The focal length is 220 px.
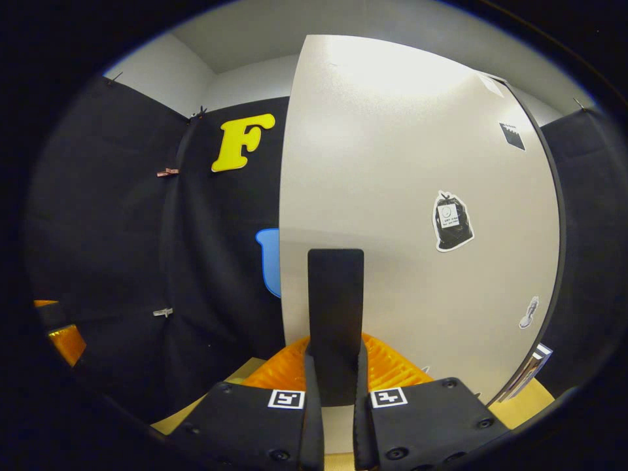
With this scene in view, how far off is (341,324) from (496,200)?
213mm

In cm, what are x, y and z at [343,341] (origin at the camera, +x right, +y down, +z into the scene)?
(1.8, 7.9, 12.2)

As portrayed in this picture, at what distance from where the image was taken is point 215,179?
0.754 meters

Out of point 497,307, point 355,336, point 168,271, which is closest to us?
point 355,336

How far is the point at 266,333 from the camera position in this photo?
715mm

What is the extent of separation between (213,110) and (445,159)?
1.128 meters

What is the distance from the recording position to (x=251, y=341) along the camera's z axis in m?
0.707

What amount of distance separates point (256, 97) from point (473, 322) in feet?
4.139

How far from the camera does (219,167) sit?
0.761m

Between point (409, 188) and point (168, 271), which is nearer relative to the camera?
point (409, 188)

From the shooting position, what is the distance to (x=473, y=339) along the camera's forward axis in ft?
0.539

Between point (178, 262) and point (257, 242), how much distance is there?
0.344 metres

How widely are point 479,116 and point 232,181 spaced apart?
775 millimetres

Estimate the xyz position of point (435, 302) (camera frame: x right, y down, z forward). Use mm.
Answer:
(117, 74, 170)

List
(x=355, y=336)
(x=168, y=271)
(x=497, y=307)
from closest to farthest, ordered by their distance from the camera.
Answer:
1. (x=355, y=336)
2. (x=497, y=307)
3. (x=168, y=271)

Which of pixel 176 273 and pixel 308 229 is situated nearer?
pixel 308 229

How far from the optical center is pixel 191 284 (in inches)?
27.29

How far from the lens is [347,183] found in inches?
7.00

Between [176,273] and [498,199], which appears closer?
[498,199]

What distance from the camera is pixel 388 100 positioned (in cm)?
17.4

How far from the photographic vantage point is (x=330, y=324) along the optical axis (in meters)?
0.124

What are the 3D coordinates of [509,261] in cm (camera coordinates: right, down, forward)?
(22.0, 3.2, 16.0)

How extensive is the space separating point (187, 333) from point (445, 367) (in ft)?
2.921
